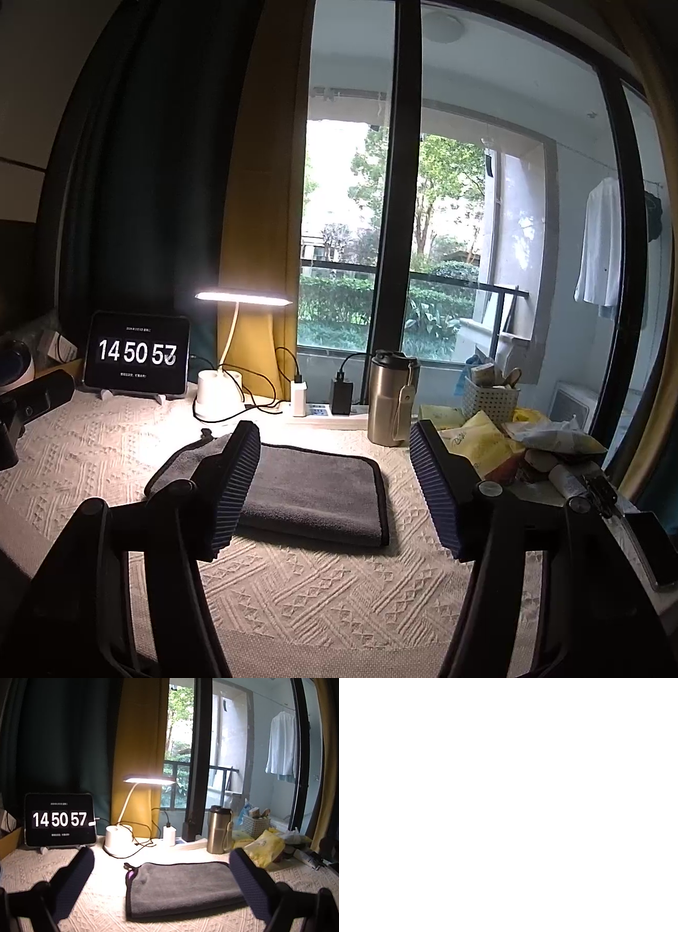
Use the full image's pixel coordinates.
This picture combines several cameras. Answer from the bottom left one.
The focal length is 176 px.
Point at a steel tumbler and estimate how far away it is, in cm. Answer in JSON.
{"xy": [218, 829], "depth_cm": 56.2}
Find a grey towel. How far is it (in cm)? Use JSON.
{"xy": [181, 887], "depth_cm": 37.7}
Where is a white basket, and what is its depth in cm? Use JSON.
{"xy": [254, 827], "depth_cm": 62.2}
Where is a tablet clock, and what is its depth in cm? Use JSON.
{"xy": [59, 820], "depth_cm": 50.4}
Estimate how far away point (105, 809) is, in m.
0.618
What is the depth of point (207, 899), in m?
0.308
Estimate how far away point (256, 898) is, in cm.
7.2
